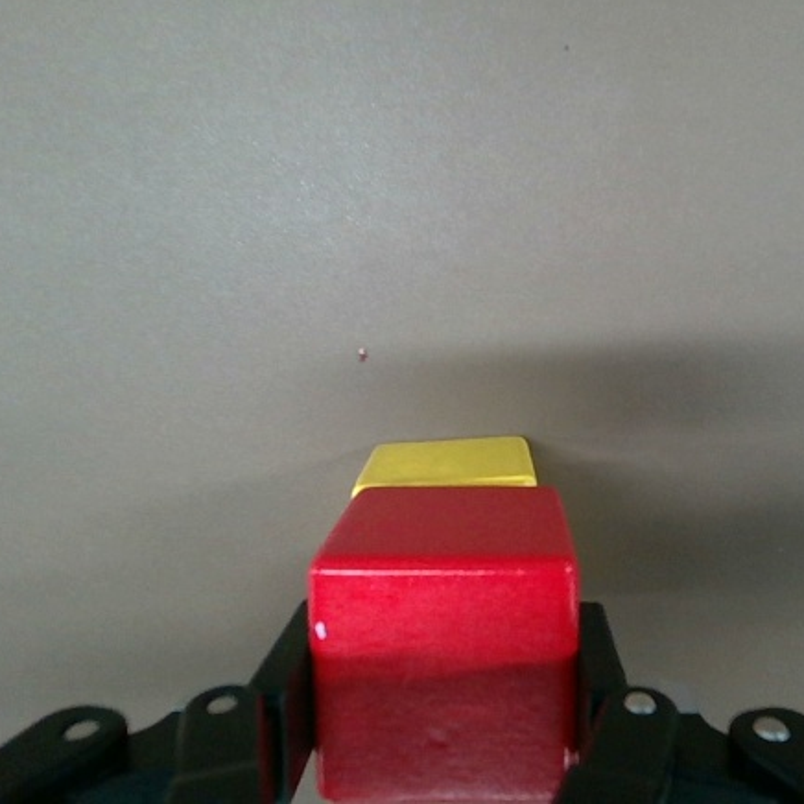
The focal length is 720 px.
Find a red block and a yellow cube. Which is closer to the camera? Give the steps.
Red block: pixel (441, 587), depth ≈ 13.8 cm
Yellow cube: pixel (498, 461), depth ≈ 21.3 cm
Depths: 13.8 < 21.3
Answer: red block
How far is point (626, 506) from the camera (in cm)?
24.3
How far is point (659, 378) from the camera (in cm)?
23.7
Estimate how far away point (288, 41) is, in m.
0.219
